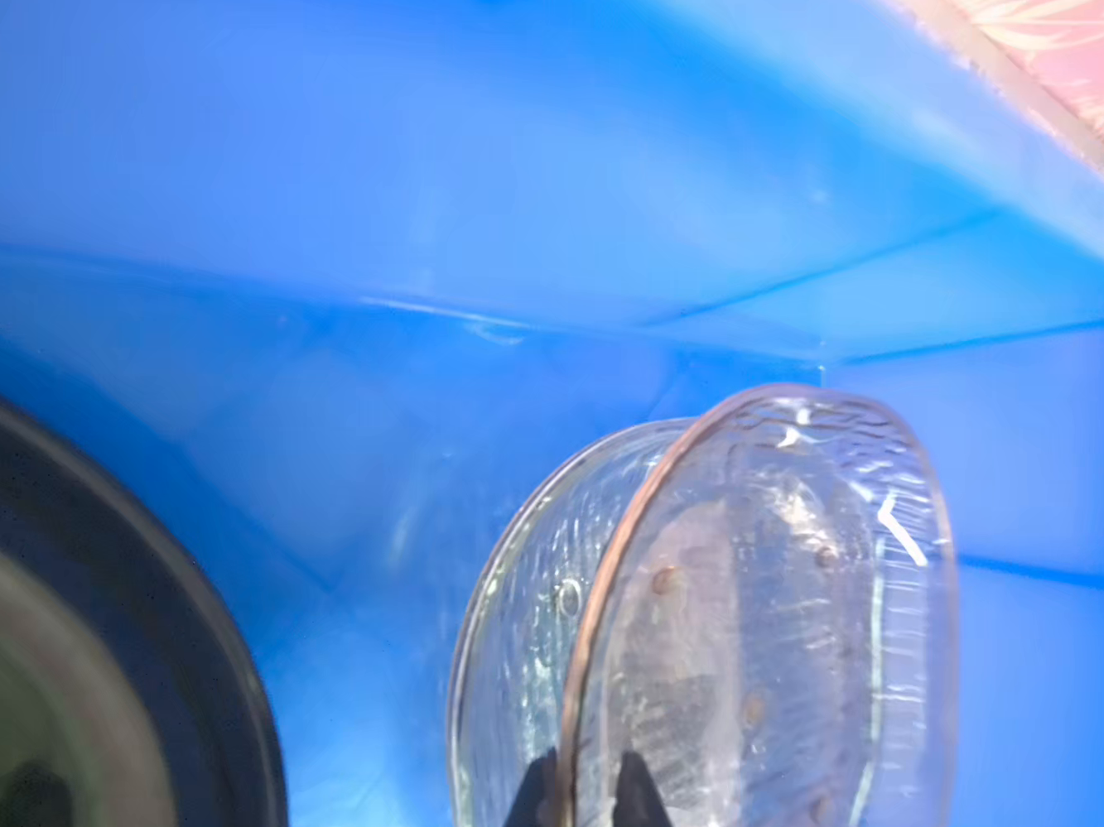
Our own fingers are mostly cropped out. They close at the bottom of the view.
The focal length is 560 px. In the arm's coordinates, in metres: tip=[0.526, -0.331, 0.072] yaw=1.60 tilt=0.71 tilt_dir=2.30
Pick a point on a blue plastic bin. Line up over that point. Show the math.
Blue plastic bin: at (719, 219)
Where the gripper would land: (472, 686)
Gap right in the image ≈ 0.009 m
Gap up in the image ≈ 0.084 m
Image right, in the arm's axes = (cos(yaw), sin(yaw)) = (cos(1.60), sin(1.60)) = (-0.029, 1.000)
Image up, in the arm's axes = (-sin(yaw), cos(yaw)) = (-1.000, -0.029)
Move = gap right · image right + gap up · image up = 0.009 · (-0.029, 1.000) + 0.084 · (-1.000, -0.029) = (-0.084, 0.007) m
Goal = tip + move = (0.526, -0.331) + (-0.084, 0.007) = (0.442, -0.324) m
Distance to move = √((-0.084)² + 0.007²) = 0.084 m
Lined up before moving (within 0.02 m)? 0.084 ≥ 0.02, so no
